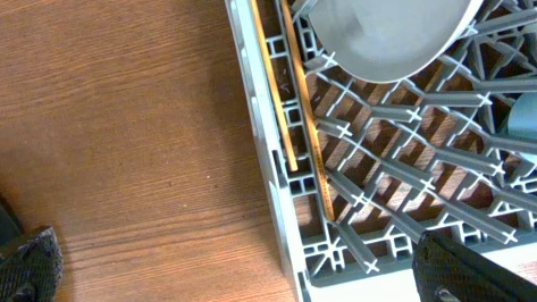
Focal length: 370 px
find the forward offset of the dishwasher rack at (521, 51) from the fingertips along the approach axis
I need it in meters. 0.274 m
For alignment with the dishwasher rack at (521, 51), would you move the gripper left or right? right
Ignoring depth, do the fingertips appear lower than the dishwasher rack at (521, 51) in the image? yes
